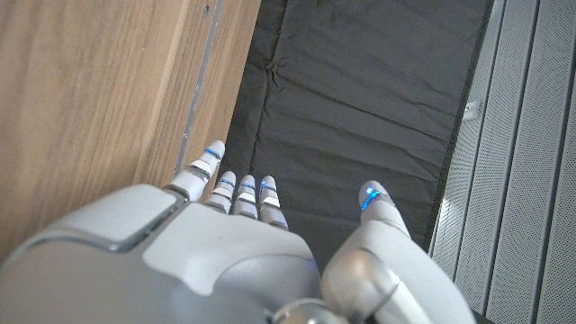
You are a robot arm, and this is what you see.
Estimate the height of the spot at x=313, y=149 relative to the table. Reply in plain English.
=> Measured up from the table, the spot at x=313, y=149 is at 260 mm.
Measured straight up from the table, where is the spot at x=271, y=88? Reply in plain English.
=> Measured up from the table, the spot at x=271, y=88 is at 74 mm.
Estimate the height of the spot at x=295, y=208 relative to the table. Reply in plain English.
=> Measured up from the table, the spot at x=295, y=208 is at 245 mm.
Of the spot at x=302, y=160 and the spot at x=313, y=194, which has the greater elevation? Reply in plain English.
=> Of the spot at x=302, y=160 and the spot at x=313, y=194, the spot at x=313, y=194 is higher.
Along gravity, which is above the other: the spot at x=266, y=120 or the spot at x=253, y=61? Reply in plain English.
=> The one that's higher is the spot at x=266, y=120.
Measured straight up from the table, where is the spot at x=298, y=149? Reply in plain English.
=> The spot at x=298, y=149 is 206 mm above the table.
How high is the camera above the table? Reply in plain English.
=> The camera is 114 mm above the table.
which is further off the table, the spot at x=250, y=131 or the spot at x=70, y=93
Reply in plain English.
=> The one that's higher is the spot at x=250, y=131.
